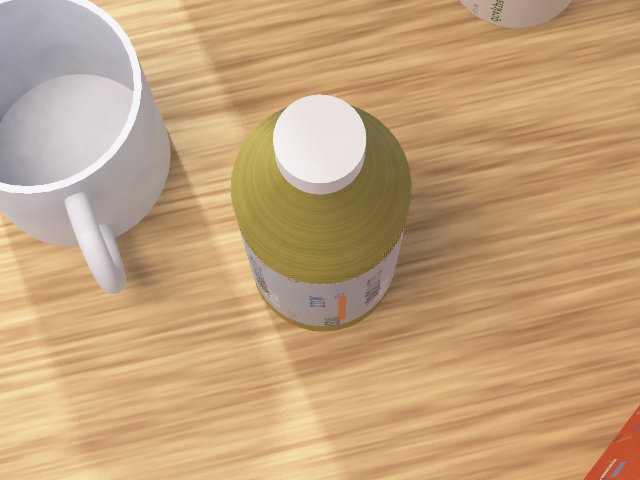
What distance separates the bottle at [321, 211] from the camera?
A: 41 cm
B: 74 cm
A: 41 cm
depth from camera for the spot at pixel [107, 0]
A: 32 cm
B: 59 cm
B: 59 cm
Kindly provide the distance between the spot at pixel [374, 237] and the spot at pixel [35, 181].
A: 11 cm
B: 3 cm
C: 6 cm
D: 21 cm
D: 21 cm
Tell me how far into the scene the mug at [72, 127] sits, measured from the camera.
A: 98 cm
B: 33 cm
C: 57 cm
D: 20 cm
C: 57 cm
Report the depth value at the spot at pixel [547, 41].
A: 59 cm
B: 117 cm
A: 59 cm
Find the distance between the spot at pixel [374, 237] and the camera.
A: 68 cm
B: 43 cm
C: 108 cm
D: 173 cm
B: 43 cm
Could you work out the distance between the mug at [72, 127] and the bottle at [321, 211]?
A: 44 cm
B: 21 cm
C: 10 cm
D: 4 cm
B: 21 cm
